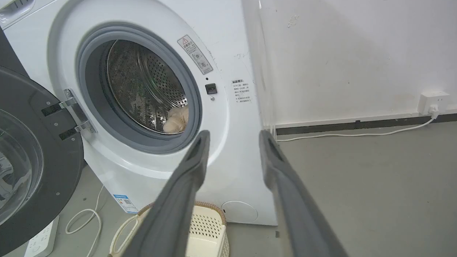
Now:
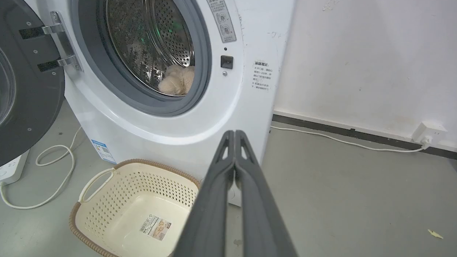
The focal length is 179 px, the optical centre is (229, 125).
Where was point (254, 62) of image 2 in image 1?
[232, 82]
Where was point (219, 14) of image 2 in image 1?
[194, 54]
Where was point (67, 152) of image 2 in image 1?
[93, 215]
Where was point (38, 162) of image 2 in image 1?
[68, 230]
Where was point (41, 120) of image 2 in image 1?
[67, 183]
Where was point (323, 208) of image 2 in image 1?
[353, 205]
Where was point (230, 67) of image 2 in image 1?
[215, 91]
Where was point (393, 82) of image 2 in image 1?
[376, 66]
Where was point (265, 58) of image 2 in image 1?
[239, 75]
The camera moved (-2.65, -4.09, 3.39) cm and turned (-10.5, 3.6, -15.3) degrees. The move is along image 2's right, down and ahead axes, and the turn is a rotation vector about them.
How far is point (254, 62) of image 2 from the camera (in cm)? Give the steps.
Match in image 1: (232, 82)
Lens distortion: small
Without the rotation = (232, 82) rotated by (10.5, -3.6, 15.3) degrees = (237, 47)
Disparity in x = 237 - 254 = -17 px
Pixels from centre = 237 - 229 = 8 px
Depth = (focal length · move right - pixels from centre · move ahead) / disparity = (179 · (-2.65) - 8 · 3.39) / (-17) = (-474.35 - 27.12) / (-17) = -501.47 / (-17) = 29.5 cm
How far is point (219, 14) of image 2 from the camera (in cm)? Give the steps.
Match in image 1: (194, 54)
Lens distortion: small
Without the rotation = (194, 54) rotated by (10.5, -3.6, 15.3) degrees = (205, 2)
Disparity in x = 205 - 219 = -14 px
Pixels from centre = 205 - 229 = -24 px
Depth = (focal length · move right - pixels from centre · move ahead) / disparity = (179 · (-2.65) - (-24) · 3.39) / (-14) = (-474.35 - (-81.36)) / (-14) = -392.99 / (-14) = 28.1 cm
